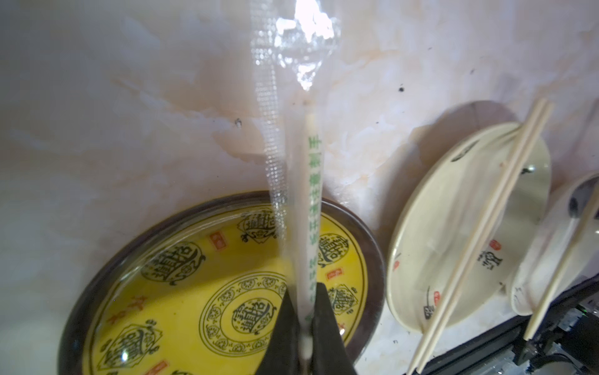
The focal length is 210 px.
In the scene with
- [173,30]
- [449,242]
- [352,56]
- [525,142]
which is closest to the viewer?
[173,30]

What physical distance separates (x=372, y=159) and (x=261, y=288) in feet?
0.296

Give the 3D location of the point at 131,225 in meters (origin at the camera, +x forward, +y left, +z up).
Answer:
(0.086, 0.070, -0.018)

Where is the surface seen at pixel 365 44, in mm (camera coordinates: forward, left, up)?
(97, -29, 59)

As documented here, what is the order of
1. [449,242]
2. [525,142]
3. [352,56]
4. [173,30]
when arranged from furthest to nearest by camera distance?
[449,242] → [525,142] → [352,56] → [173,30]

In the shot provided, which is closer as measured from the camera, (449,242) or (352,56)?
(352,56)

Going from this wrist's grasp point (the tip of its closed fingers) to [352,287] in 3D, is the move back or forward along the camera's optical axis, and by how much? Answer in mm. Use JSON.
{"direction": "forward", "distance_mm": 37}

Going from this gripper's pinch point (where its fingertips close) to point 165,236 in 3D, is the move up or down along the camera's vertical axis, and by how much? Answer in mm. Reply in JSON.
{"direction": "up", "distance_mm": 31}

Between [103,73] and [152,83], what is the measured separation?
14mm

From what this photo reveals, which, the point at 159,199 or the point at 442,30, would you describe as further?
the point at 442,30

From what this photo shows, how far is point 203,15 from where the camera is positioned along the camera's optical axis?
0.243 feet

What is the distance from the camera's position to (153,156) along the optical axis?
8.2 centimetres

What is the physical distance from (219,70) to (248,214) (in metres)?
0.055

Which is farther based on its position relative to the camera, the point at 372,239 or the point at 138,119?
the point at 372,239

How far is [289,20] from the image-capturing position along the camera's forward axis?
0.271ft

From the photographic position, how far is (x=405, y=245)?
142 millimetres

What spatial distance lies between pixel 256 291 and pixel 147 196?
0.068m

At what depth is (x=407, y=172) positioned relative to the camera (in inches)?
5.08

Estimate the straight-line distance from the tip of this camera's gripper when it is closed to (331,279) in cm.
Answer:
3.8

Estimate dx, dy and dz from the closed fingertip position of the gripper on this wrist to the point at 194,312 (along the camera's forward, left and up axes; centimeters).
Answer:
(0.6, 5.2, -0.9)

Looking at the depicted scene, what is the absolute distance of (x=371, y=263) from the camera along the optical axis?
0.121 meters

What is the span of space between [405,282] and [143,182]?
0.551 ft

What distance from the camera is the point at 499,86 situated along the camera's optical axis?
13.5 cm

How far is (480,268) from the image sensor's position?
183mm

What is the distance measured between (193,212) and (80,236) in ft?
0.154

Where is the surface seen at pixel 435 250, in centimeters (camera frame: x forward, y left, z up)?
(15.7, -10.0, -4.9)

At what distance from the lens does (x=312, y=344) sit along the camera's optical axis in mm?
72
